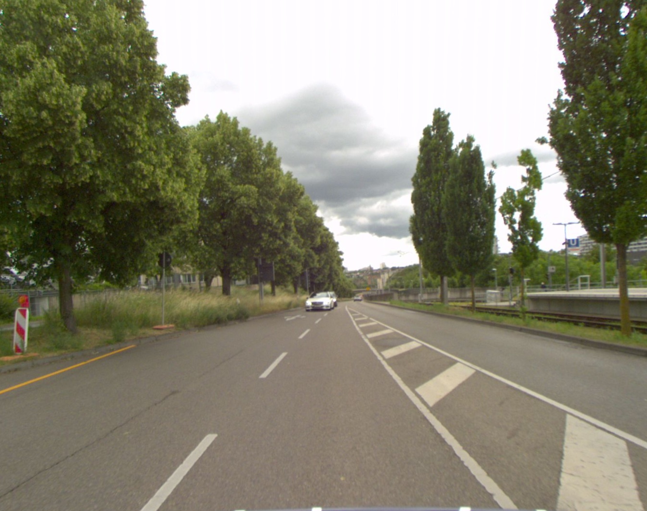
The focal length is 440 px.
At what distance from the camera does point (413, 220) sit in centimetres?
2858

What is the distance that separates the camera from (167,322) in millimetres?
17020

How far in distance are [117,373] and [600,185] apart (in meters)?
12.0

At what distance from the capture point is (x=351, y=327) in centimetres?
1867

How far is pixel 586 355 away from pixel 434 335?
5180 mm

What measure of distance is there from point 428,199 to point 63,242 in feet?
65.2

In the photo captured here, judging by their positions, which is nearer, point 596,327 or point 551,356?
point 551,356

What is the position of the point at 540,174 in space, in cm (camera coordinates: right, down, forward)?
(788, -289, 1638)

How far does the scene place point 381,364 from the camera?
9.41m

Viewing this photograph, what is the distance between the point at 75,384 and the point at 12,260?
6.18 metres

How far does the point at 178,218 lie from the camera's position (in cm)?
1395

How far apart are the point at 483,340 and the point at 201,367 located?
815 centimetres

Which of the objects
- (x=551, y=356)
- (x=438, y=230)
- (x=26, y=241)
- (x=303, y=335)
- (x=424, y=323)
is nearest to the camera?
(x=551, y=356)

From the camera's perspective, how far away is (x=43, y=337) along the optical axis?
12.7 meters

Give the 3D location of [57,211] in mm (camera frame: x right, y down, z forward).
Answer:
(-6940, -1114, 11464)

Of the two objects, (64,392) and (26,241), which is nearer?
(64,392)

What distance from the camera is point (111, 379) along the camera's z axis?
839cm

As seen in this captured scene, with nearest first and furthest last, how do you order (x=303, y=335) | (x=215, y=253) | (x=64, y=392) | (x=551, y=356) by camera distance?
(x=64, y=392) → (x=551, y=356) → (x=303, y=335) → (x=215, y=253)

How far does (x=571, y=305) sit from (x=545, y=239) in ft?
29.9

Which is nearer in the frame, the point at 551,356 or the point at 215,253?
the point at 551,356

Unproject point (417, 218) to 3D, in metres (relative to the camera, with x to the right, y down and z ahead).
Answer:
(5.92, -2.25, 28.00)

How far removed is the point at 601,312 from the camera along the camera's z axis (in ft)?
69.3

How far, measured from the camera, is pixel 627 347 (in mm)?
9628
